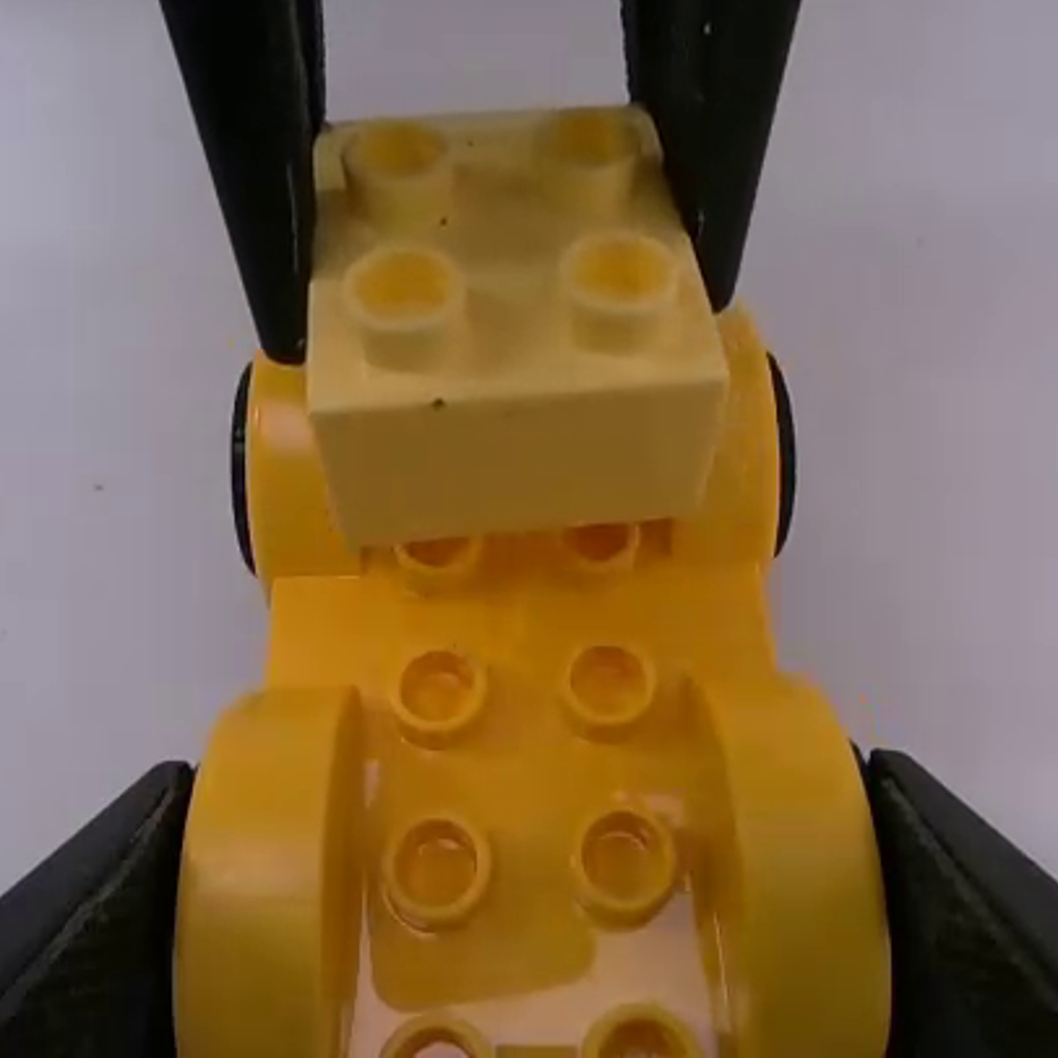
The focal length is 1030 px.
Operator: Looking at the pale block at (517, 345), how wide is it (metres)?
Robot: 0.033 metres, roughly.
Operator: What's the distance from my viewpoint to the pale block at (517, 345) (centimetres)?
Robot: Approximately 8.3 centimetres.
